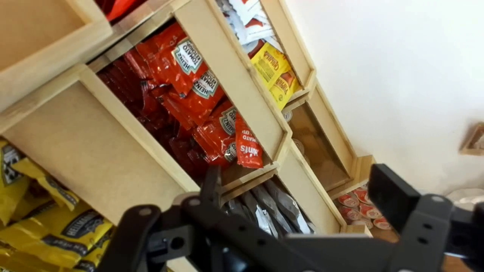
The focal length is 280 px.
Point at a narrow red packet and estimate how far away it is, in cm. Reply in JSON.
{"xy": [247, 145], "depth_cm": 24.3}
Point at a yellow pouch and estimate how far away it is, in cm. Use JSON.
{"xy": [62, 232], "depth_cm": 11.5}
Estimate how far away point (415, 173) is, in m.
0.426
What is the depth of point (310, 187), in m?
0.318
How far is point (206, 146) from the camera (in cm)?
25.8
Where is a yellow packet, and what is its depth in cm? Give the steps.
Pixel: (270, 65)
Edges: (256, 53), (279, 75)
Size in the image = sqrt((279 - 256)^2 + (75 - 53)^2) = 32 px
Real size: about 3.7 cm
Distance = focal length * real size / size in the image = 280 * 3.7 / 32 = 32.4 cm
